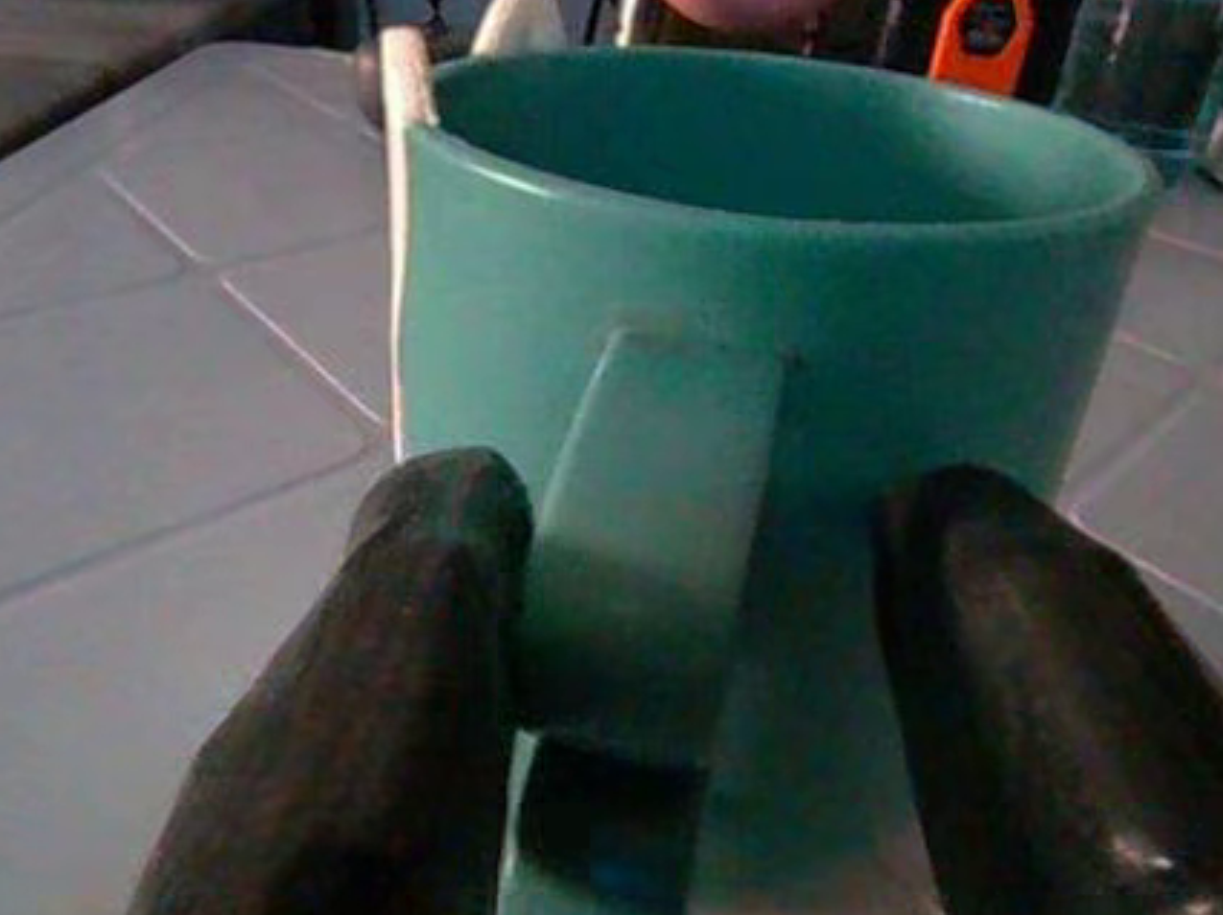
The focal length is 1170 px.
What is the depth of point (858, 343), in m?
0.10
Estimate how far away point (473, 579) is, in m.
0.08
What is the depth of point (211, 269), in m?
0.32
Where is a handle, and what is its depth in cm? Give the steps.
Location: (651, 507)
Edges: (521, 645), (727, 683)
Size in pixels = sqrt((727 - 521)^2 + (683 - 645)^2) = 209 px
Actual size ≈ 1.4 cm
Depth = focal length * actual size / size in pixels = 1170 * 1.4 / 209 = 7.8 cm
